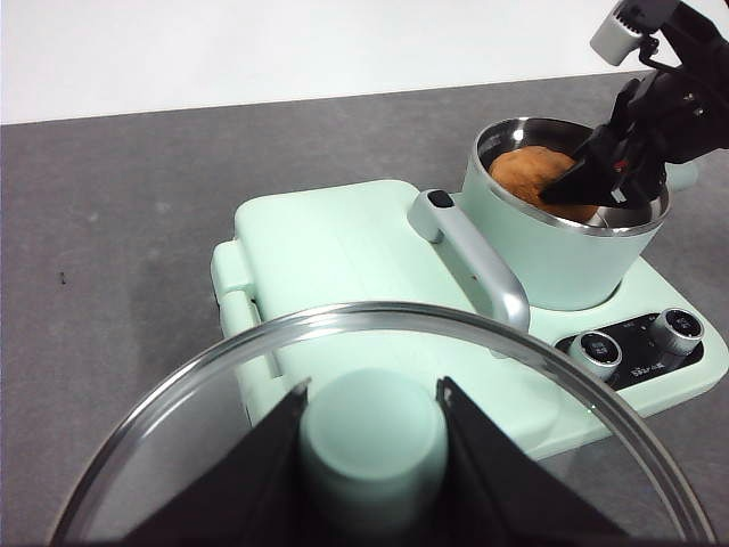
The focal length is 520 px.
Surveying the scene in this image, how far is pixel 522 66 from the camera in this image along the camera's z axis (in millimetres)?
842

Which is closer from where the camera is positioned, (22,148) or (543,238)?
(543,238)

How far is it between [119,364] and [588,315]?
1.211 ft

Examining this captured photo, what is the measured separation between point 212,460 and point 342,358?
141 millimetres

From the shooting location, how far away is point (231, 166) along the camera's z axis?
0.600 meters

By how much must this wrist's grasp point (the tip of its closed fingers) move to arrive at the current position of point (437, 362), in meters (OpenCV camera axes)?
(0.042, 0.029, 0.221)

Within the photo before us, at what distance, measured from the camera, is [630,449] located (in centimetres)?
14.5

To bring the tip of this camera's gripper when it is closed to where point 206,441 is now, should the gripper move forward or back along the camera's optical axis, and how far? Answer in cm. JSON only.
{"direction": "forward", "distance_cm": 3.5}

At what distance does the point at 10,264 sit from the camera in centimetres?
45.5

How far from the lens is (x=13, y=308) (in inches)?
16.70

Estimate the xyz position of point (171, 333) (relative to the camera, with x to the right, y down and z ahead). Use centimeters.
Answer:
(-16.6, 4.9, 42.7)

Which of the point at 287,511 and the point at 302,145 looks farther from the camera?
the point at 302,145

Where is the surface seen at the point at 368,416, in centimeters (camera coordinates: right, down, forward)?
(-0.1, 2.7, 9.9)

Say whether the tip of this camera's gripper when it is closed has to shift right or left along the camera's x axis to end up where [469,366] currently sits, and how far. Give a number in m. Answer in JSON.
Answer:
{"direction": "right", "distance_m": 0.060}

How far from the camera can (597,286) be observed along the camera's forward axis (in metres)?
0.403

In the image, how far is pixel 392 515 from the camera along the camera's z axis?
95 millimetres

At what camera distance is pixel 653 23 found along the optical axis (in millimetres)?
324

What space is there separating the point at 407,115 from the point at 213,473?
0.704 meters

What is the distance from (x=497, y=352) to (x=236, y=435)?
95 mm

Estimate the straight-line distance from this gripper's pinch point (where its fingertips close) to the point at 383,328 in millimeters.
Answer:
62

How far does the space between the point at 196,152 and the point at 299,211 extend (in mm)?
259

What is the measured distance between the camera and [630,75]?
3.037ft

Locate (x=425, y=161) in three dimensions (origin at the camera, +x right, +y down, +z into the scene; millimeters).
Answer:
(66, -143, 656)

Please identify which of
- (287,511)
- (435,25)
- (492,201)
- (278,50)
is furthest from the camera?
(435,25)

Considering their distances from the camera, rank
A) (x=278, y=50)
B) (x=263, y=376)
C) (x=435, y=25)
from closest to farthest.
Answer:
1. (x=263, y=376)
2. (x=278, y=50)
3. (x=435, y=25)

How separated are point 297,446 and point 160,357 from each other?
0.353 meters
